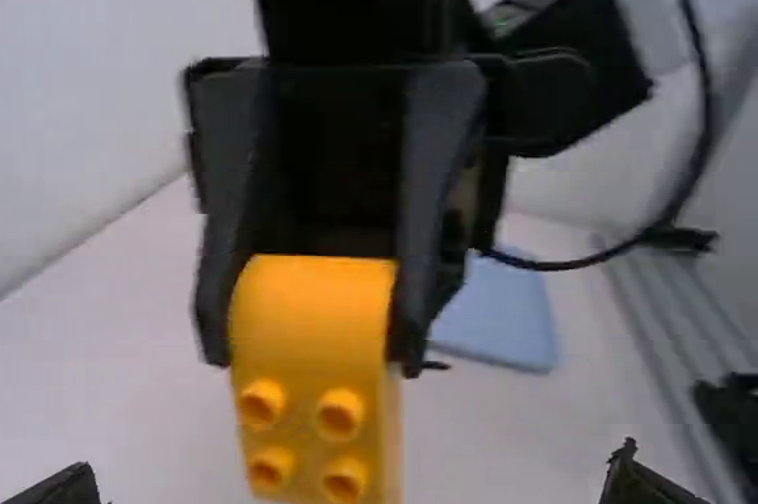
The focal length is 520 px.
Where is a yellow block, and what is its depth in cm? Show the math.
Pixel: (315, 383)
Opposite edges: (234, 387), (397, 387)
Span in the image = 397 - 234 = 163 px
Physical span ≈ 3.3 cm
Depth = focal length * physical span / span in the image = 520 * 3.3 / 163 = 10.5 cm
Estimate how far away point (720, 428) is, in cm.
45.9
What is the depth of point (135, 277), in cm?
58.3
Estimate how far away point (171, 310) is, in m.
0.541
